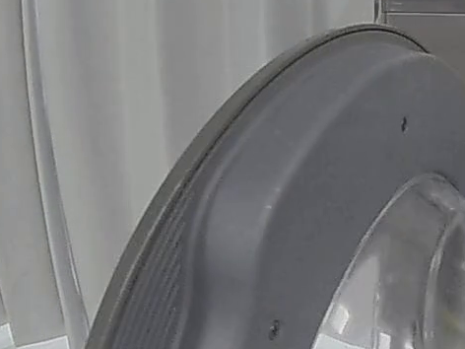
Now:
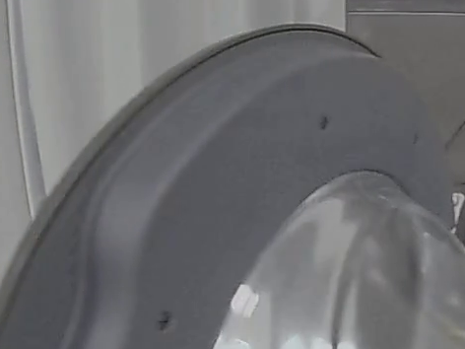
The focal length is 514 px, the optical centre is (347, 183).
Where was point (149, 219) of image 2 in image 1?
[265, 224]
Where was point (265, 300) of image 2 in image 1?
[356, 304]
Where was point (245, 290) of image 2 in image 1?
[340, 295]
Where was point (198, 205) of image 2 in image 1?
[305, 209]
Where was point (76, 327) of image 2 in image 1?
[181, 338]
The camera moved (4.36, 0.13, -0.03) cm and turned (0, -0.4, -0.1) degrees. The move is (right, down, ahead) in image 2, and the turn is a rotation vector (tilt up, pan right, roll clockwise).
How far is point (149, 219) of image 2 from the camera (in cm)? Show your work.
Match in image 1: (265, 224)
Lens distortion: too large to triangulate
Depth ≈ 17.6 cm
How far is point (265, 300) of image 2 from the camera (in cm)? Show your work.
Match in image 1: (356, 304)
Lens distortion: small
Without the rotation = (356, 304) rotated by (0, 0.4, 0.1) degrees = (359, 304)
Shift in x = 359 - 265 = 94 px
Pixels from centre = 359 - 347 = 12 px
Depth = (focal length × move right - pixels from centre × move ahead) / shift = (514 × 4.36 - 12 × (-0.03)) / 94 = (2241.04 - (-0.36)) / 94 = 2241.4 / 94 = 23.8 cm
